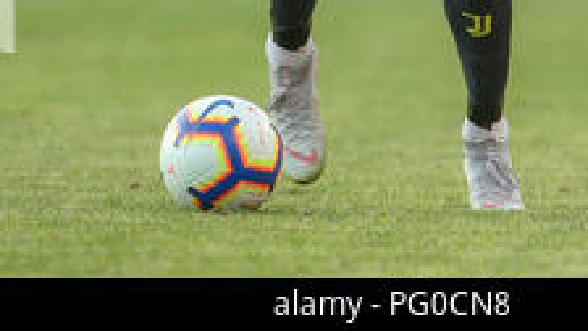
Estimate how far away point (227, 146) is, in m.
12.42
